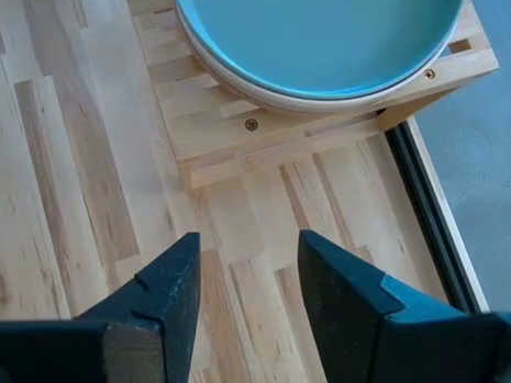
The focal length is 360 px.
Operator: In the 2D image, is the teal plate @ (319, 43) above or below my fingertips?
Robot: above
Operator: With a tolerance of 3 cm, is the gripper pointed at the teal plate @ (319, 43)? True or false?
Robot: false
